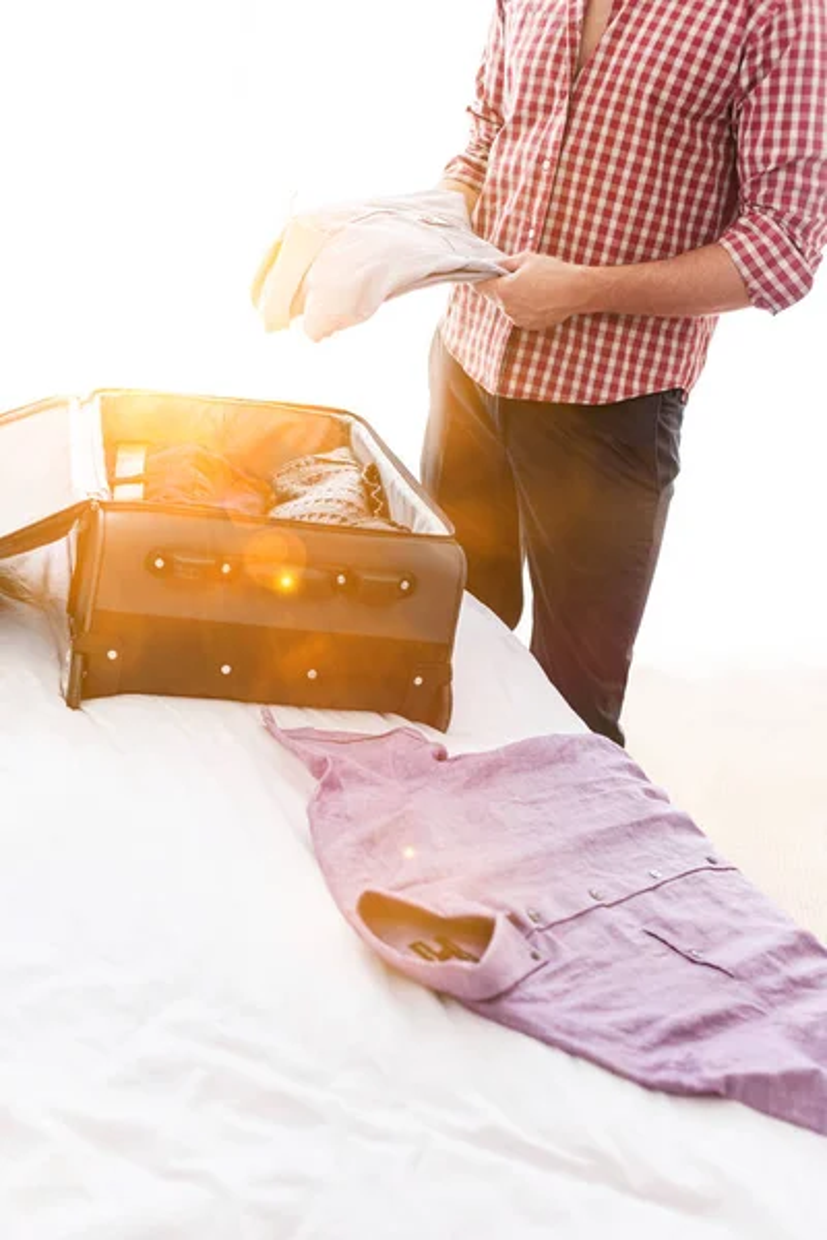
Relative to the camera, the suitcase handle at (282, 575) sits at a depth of 189.3 centimeters.
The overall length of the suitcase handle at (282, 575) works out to 25.0 centimeters.
